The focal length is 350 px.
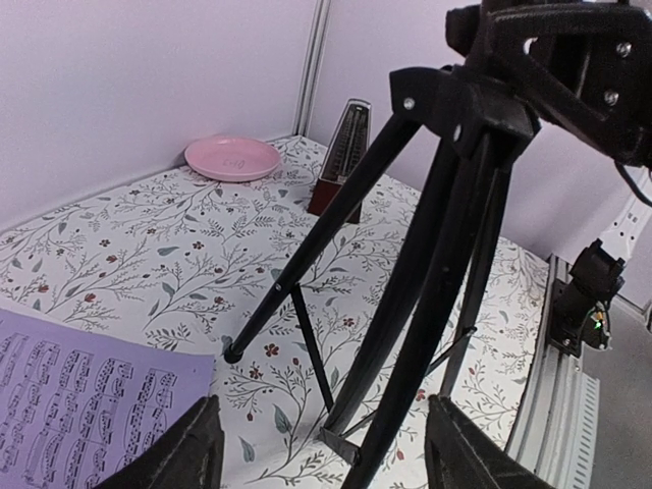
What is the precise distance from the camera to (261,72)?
748 mm

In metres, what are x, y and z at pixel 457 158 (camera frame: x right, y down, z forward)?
(0.052, -0.032, 0.125)

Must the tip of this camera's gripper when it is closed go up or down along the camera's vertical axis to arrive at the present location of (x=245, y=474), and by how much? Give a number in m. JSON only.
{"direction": "down", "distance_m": 0.149}

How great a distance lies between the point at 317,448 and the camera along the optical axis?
281mm

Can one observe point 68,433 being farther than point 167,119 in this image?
No

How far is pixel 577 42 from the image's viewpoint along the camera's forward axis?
0.102 meters

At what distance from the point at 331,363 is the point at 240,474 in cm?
15.7

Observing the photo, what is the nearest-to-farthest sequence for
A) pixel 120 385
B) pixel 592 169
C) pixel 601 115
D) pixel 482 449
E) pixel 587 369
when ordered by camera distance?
1. pixel 482 449
2. pixel 601 115
3. pixel 120 385
4. pixel 587 369
5. pixel 592 169

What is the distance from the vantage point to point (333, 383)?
13.53 inches

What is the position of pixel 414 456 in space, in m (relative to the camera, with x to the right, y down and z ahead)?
(0.089, 0.211, 0.285)

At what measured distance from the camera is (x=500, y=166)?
110 millimetres

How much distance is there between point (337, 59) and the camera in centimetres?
81.7

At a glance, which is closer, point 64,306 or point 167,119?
point 64,306

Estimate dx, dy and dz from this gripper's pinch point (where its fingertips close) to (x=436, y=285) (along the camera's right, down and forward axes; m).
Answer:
(0.042, -0.035, 0.029)

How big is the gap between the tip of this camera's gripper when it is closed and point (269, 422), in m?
0.239

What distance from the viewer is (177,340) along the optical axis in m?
0.345

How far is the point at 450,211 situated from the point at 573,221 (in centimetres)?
71.0

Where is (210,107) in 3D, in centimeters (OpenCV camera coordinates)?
(-24.2, -28.4, 68.3)

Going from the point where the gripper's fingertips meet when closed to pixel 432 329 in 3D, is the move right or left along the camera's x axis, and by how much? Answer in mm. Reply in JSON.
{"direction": "right", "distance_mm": 42}

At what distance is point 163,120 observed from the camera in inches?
23.84

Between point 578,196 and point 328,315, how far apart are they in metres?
0.595

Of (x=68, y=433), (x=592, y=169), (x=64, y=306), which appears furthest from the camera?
(x=592, y=169)

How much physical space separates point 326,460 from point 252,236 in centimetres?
33.9

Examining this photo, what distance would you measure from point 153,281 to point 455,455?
416 mm

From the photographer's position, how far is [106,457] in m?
0.220

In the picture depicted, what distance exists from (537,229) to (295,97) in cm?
69.6

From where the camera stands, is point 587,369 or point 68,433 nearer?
point 68,433
